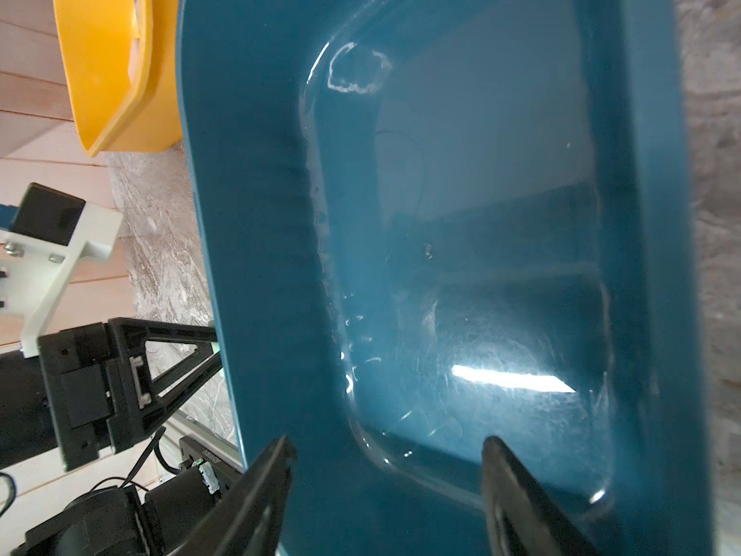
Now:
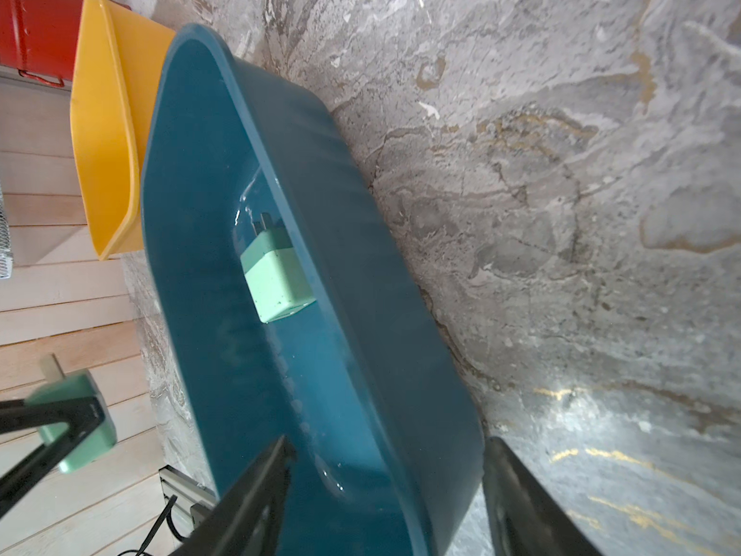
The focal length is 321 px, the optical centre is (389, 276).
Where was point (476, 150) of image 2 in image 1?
[721, 20]
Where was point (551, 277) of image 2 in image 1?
out of view
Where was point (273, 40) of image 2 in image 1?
out of view
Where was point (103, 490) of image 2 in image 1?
hidden
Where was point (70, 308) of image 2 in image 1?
hidden
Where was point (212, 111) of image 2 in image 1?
out of view
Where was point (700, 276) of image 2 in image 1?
out of view
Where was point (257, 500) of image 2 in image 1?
on the gripper
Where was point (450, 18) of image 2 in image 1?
out of view
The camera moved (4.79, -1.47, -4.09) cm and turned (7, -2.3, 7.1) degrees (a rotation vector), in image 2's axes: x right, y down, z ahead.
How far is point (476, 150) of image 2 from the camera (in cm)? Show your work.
In image 1: (721, 20)
Lens distortion: small, but non-square pixels can throw off triangulation
Depth ≈ 12.9 cm
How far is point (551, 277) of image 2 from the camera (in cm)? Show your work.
In image 1: out of view, so can't triangulate
Depth ≈ 11.7 cm
